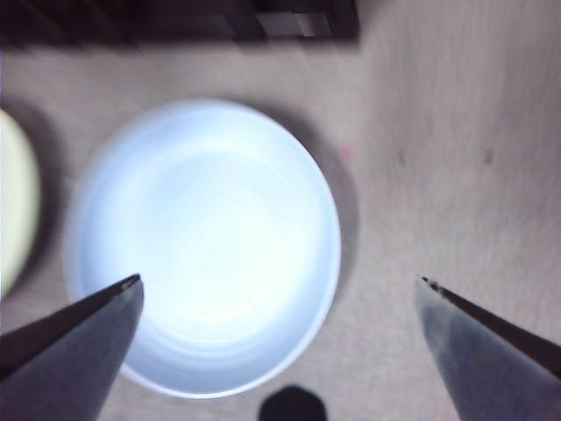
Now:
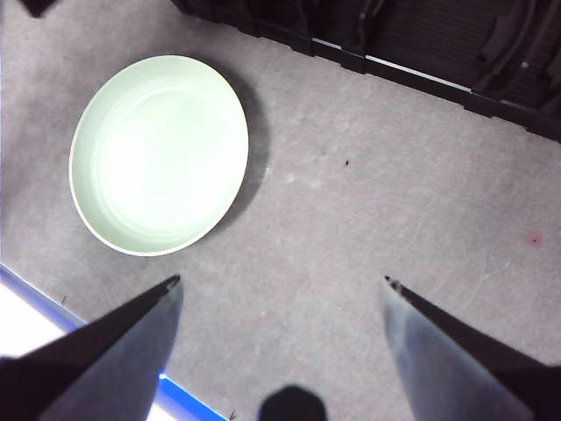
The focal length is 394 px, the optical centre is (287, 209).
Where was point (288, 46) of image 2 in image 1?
[54, 50]
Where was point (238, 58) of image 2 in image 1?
[10, 82]
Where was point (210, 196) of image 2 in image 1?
[23, 237]
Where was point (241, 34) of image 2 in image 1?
[6, 57]
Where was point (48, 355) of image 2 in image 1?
on the gripper
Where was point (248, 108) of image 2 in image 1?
[33, 129]
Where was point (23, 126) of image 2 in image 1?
out of view
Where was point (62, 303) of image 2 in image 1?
out of view
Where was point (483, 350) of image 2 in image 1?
on the gripper
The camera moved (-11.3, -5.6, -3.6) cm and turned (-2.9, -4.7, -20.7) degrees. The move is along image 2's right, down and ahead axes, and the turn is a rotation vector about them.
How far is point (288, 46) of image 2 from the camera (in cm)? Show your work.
Match in image 1: (54, 50)
Lens distortion: small
With the camera's turn undone = (54, 50) rotated by (2.9, 4.7, 20.7) degrees = (162, -33)
Disparity in x = 162 - 288 = -126 px
Pixels from centre = 162 - 287 = -125 px
Depth = (focal length × move right - pixels from centre × move ahead) / disparity = (394 × (-11.3) - (-125) × (-3.6)) / (-126) = (-4452.2 - 450) / (-126) = -4902.2 / (-126) = 38.9 cm
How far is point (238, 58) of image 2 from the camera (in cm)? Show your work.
Match in image 1: (10, 82)
Lens distortion: small
With the camera's turn undone = (10, 82) rotated by (2.9, 4.7, 20.7) degrees = (113, -16)
Disparity in x = 113 - 238 = -125 px
Pixels from centre = 113 - 287 = -174 px
Depth = (focal length × move right - pixels from centre × move ahead) / disparity = (394 × (-11.3) - (-174) × (-3.6)) / (-125) = (-4452.2 - 626.4) / (-125) = -5078.6 / (-125) = 40.6 cm
